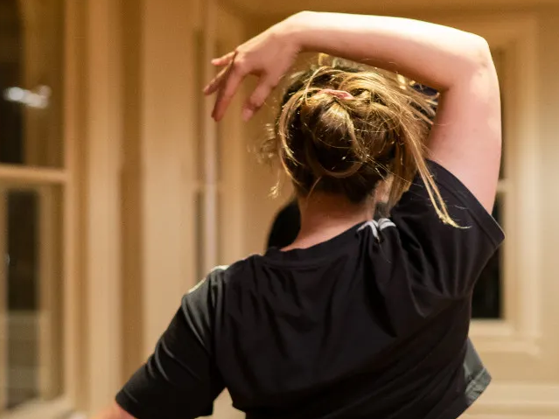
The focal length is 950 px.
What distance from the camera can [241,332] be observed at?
1.00m

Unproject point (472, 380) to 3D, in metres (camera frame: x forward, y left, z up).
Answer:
(1.11, -0.23, -0.20)

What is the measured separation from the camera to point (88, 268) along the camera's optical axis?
3705 mm

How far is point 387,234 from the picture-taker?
989 mm

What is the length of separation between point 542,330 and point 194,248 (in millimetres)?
2225

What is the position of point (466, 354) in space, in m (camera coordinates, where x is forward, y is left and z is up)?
(1.12, -0.22, -0.17)

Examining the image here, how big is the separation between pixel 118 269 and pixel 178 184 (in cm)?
59

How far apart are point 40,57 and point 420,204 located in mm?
3027

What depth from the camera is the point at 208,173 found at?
4.55m

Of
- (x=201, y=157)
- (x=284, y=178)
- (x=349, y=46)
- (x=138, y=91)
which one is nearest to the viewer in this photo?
(x=349, y=46)

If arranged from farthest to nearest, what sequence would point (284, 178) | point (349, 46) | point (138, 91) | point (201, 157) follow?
point (201, 157), point (138, 91), point (284, 178), point (349, 46)

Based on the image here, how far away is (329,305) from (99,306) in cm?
293

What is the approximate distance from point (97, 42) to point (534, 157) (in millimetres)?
3054

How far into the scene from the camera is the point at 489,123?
3.25ft

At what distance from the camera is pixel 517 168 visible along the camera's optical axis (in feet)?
19.2

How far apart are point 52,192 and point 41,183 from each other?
5.8 inches

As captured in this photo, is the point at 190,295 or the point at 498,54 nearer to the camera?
the point at 190,295

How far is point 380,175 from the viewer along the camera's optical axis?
3.45 feet

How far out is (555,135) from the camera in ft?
19.0

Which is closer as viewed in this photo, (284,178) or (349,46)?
(349,46)

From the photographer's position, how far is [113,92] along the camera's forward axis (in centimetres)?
394

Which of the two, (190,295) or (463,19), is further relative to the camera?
(463,19)

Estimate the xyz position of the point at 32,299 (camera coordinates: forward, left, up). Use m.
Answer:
(6.70, 1.71, -0.63)
